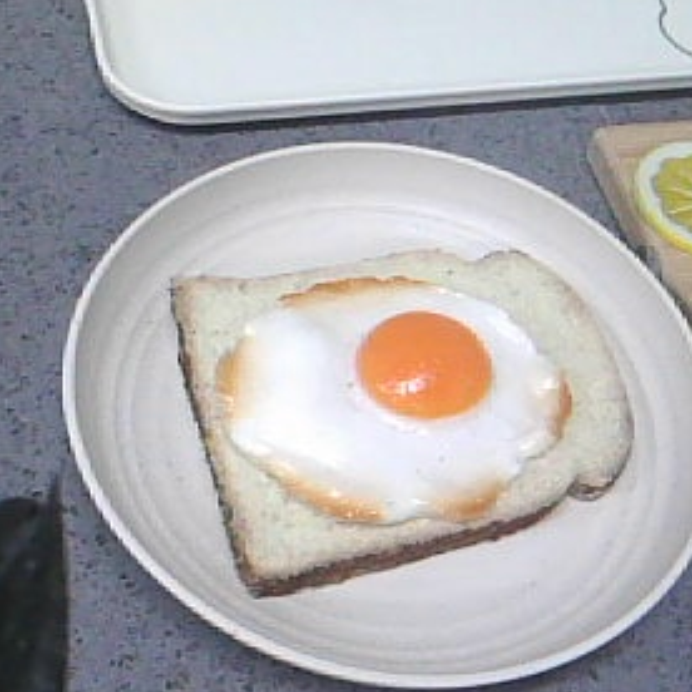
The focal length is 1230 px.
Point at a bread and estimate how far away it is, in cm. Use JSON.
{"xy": [289, 545], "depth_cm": 33.7}
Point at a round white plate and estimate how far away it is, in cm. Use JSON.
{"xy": [512, 608], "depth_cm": 35.0}
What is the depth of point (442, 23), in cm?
53.9
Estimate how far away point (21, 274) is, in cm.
40.6
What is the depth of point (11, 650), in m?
0.09
